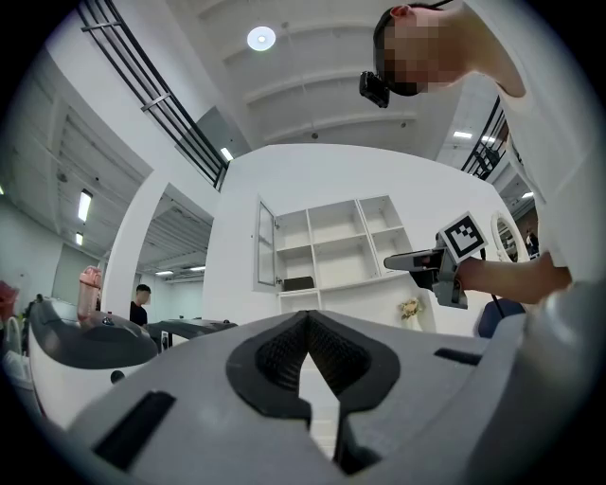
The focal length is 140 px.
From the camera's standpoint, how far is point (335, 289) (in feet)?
3.331

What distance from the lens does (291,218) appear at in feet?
4.122

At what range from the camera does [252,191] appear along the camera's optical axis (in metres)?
1.821

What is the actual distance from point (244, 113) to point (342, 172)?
12.589 ft

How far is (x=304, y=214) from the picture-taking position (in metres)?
1.227

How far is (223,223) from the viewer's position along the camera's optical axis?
1.727 m

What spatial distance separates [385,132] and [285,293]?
20.120 feet

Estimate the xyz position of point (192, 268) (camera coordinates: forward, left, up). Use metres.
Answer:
(4.016, 3.731, -0.932)

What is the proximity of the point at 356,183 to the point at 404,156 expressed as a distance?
88.1 centimetres

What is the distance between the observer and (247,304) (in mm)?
1210

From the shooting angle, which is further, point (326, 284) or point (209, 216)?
point (209, 216)

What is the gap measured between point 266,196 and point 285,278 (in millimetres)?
1074

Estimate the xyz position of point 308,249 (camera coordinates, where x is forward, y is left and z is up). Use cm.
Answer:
(110.4, -2.8, -6.9)

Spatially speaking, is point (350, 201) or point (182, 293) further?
point (182, 293)

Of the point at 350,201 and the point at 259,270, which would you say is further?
the point at 350,201

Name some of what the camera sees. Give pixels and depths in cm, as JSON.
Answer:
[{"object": "door", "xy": [265, 247], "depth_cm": 91.6}]

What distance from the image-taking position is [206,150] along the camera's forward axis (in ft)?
6.566

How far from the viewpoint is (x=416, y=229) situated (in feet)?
3.679
